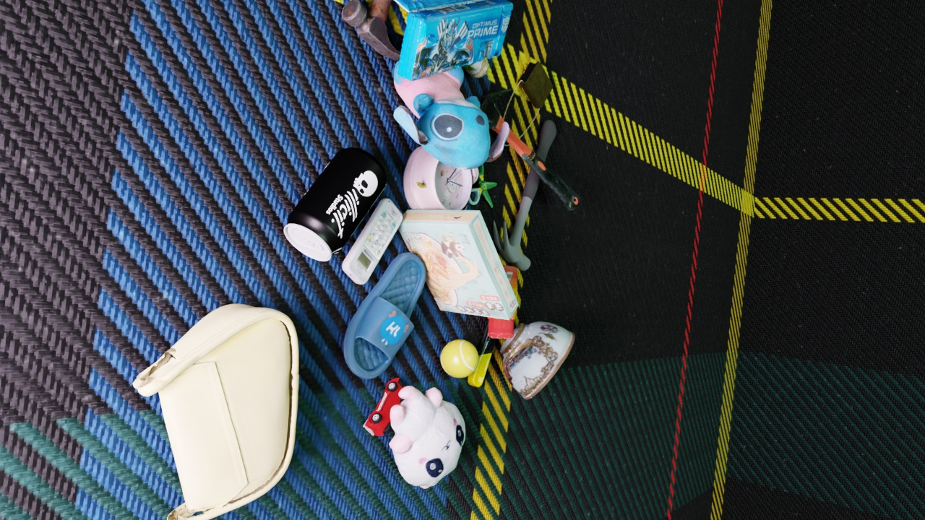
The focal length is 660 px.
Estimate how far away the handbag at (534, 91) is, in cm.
127.6
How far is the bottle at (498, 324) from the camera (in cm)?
122.2
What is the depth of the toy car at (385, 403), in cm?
102.8
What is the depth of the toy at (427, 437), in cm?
103.6
